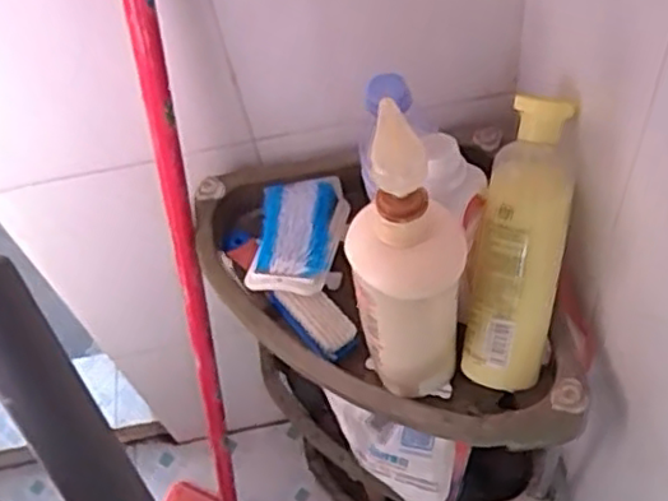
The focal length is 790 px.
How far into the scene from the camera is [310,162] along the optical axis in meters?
0.72

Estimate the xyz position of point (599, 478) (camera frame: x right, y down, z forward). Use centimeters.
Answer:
(28.2, 24.2, 82.5)

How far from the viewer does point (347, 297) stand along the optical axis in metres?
0.67

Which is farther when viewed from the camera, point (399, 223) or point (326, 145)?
point (326, 145)

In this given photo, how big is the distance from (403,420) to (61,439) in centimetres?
28.5

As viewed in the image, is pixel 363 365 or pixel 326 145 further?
pixel 326 145

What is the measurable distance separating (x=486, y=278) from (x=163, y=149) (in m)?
0.26

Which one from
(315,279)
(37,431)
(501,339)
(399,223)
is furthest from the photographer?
(315,279)

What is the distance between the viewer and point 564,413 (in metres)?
0.56

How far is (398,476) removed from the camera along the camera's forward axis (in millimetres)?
759

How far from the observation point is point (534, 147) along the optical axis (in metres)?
0.56

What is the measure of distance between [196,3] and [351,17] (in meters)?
0.16

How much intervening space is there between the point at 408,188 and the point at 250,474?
31.55 inches

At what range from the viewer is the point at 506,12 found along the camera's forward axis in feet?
2.22

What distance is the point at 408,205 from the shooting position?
0.47m

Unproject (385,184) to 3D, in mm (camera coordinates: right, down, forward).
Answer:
(29, -38, 451)

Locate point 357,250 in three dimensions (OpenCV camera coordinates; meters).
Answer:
(0.015, 0.000, 0.505)

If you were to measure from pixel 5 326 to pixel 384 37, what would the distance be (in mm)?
482

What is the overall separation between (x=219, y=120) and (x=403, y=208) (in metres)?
0.28

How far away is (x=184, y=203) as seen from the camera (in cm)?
65.9

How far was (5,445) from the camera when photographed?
119.5 centimetres

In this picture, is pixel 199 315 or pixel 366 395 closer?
pixel 366 395

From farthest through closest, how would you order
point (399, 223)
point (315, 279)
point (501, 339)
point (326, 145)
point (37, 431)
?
point (326, 145), point (315, 279), point (501, 339), point (399, 223), point (37, 431)
